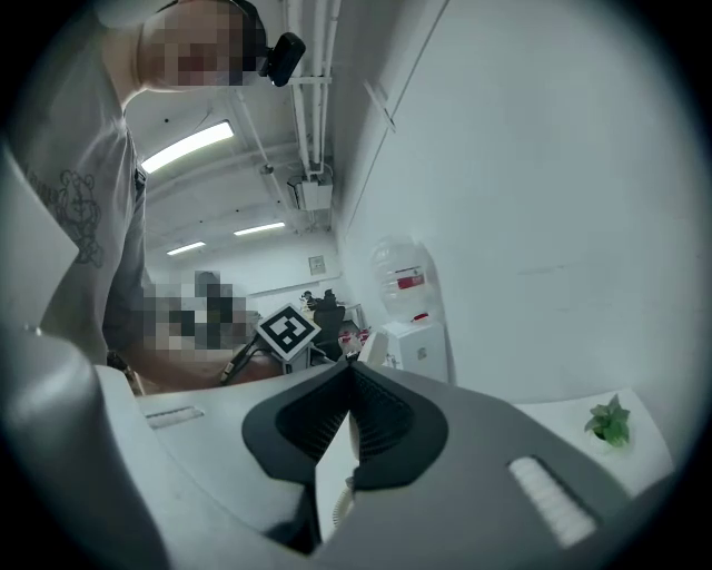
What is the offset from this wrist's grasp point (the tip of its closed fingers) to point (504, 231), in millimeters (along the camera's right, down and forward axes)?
(504, -212, 327)

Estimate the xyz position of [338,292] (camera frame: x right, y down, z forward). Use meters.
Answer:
(-0.441, 0.385, 5.076)

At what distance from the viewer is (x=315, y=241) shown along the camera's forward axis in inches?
196.81

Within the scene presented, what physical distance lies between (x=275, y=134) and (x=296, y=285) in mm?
3778

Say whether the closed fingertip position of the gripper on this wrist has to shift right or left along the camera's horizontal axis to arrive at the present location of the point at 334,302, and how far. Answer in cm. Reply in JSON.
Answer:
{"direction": "left", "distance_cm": 23.5}

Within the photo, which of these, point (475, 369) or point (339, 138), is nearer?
point (475, 369)

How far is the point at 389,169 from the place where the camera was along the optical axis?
1.070 m

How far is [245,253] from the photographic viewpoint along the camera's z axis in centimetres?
454.5

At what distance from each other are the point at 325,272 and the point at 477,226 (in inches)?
184.51

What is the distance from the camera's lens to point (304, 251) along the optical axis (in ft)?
16.131

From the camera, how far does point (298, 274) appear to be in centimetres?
486.2

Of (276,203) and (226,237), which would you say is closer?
(276,203)

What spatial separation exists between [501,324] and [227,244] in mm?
6019

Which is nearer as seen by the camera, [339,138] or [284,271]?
[339,138]

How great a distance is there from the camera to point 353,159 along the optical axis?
180.6cm

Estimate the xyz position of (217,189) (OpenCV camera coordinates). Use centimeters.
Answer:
(-262.0, -173.2, 250.4)

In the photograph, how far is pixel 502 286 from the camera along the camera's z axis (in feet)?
1.578

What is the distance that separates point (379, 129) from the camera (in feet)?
3.334

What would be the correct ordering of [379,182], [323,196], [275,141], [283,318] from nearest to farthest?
[283,318], [379,182], [275,141], [323,196]

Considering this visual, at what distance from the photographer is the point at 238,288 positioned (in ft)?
14.655

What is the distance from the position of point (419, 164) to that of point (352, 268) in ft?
8.361

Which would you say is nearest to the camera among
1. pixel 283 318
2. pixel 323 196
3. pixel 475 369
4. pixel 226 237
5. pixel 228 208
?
pixel 283 318

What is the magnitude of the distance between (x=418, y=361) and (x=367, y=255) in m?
1.463

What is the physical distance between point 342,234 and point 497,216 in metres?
3.298

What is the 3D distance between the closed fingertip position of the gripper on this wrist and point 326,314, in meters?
2.050

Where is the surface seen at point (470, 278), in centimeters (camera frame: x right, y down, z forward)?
(49.4, -0.3, 63.1)

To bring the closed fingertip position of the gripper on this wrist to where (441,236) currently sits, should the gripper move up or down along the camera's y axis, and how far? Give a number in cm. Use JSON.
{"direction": "up", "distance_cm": 26.3}
